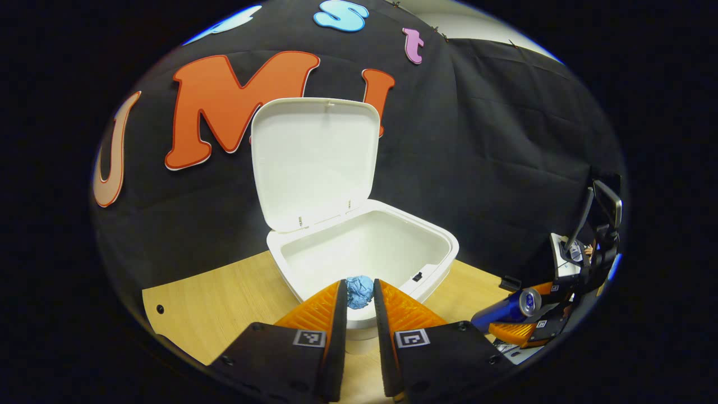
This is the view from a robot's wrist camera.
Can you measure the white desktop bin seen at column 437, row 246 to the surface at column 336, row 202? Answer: 18.3 cm.
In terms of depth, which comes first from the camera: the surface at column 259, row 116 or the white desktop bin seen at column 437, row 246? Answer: The surface at column 259, row 116.
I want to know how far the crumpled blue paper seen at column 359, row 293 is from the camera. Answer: 12.9 cm.
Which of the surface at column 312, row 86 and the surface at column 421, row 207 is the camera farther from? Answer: The surface at column 421, row 207.
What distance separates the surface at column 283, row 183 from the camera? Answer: 22.8 cm.
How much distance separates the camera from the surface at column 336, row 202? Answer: 30.0 cm.
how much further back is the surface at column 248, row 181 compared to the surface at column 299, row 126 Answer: 22.4 cm.
